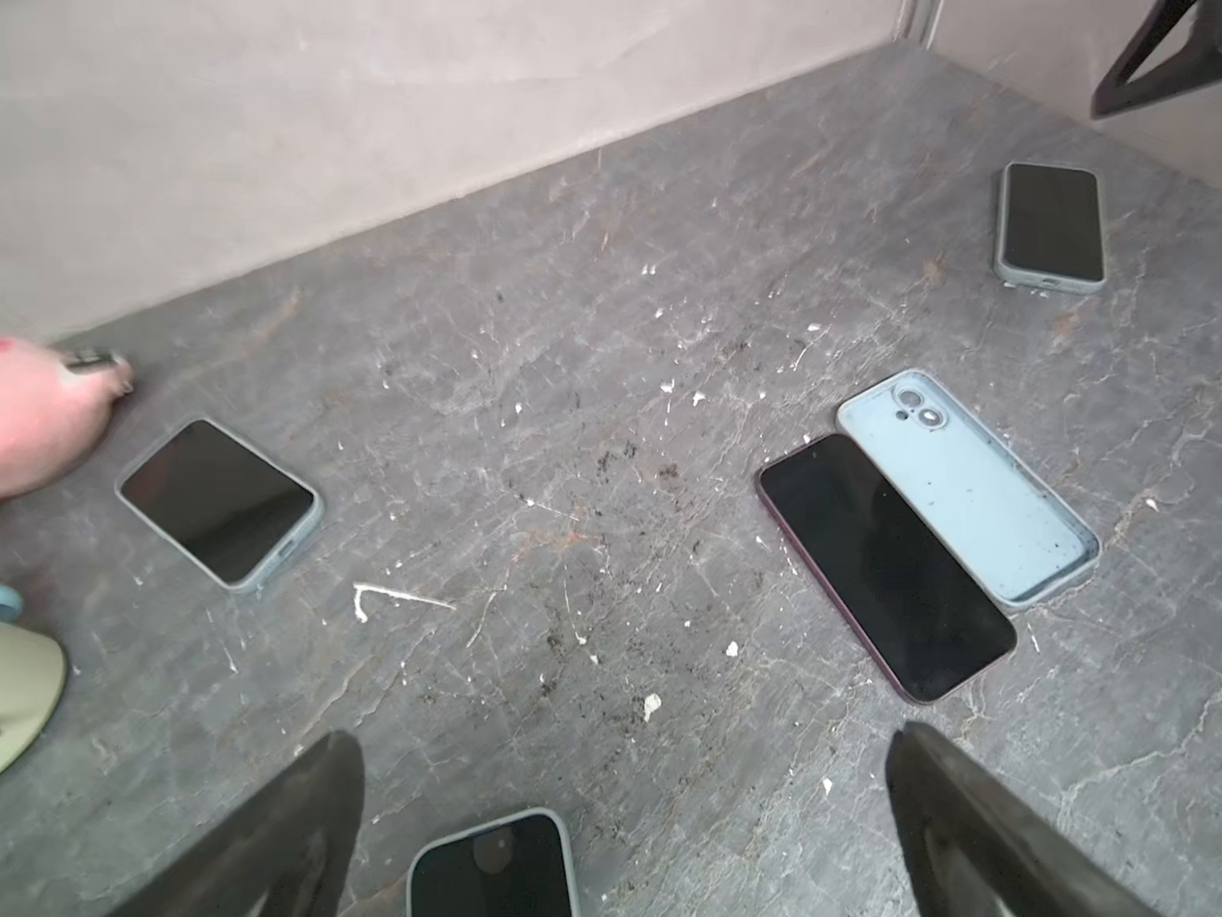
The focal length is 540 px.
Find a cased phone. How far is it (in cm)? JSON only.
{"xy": [495, 890], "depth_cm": 23.8}
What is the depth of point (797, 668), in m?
0.288
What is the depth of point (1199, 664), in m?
0.271
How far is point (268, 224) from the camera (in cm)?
53.3
